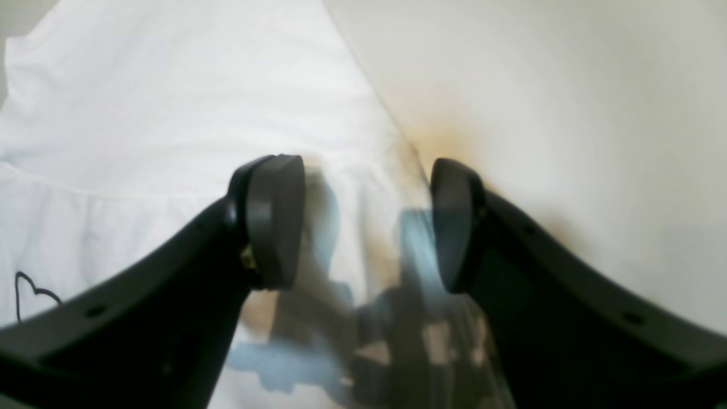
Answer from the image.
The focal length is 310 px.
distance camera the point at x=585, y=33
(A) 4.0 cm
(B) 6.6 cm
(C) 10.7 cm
(C) 10.7 cm
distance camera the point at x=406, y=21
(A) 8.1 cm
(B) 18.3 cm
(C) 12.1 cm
(C) 12.1 cm
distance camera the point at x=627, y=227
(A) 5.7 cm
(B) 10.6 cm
(B) 10.6 cm
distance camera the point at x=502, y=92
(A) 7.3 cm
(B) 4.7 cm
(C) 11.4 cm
(C) 11.4 cm
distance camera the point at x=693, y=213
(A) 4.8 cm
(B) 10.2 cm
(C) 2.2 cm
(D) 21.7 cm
(B) 10.2 cm
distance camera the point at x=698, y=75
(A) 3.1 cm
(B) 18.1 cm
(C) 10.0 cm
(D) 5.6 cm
(C) 10.0 cm
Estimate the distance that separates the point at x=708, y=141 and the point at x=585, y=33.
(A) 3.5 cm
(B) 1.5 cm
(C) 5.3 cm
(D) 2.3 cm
(C) 5.3 cm
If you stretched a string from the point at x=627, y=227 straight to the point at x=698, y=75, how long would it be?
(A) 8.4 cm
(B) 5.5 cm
(B) 5.5 cm
